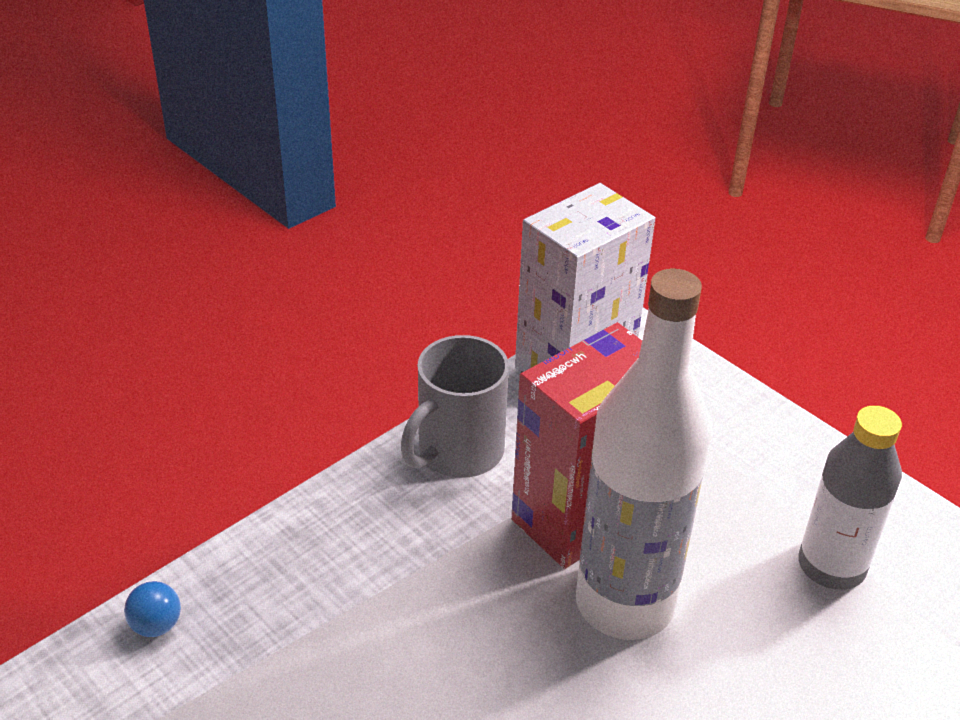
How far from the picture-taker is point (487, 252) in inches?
89.81

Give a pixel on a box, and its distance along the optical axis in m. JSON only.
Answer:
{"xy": [580, 272], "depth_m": 1.003}

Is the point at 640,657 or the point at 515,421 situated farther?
the point at 515,421

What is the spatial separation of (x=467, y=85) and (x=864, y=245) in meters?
0.943

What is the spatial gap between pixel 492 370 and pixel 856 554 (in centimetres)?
32.1

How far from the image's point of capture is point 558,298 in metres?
1.034

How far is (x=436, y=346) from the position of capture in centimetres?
101.8

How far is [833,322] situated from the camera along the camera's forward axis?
7.058 feet

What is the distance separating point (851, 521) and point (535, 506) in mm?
233

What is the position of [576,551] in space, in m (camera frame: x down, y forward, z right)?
(0.147, 0.953, 0.074)

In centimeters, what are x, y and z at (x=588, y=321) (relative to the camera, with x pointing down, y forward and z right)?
(-3.3, 105.0, 9.2)

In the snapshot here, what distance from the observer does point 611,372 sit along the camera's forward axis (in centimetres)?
89.2

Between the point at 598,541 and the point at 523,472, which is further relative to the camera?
the point at 523,472

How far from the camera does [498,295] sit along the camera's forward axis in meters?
2.187

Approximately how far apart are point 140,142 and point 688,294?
2.022 meters

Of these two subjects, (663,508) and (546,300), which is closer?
(663,508)

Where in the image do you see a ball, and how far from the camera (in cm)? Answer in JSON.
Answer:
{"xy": [152, 609], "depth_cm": 88.1}

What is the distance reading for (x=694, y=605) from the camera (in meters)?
0.935

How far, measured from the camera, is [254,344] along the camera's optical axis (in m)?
2.074
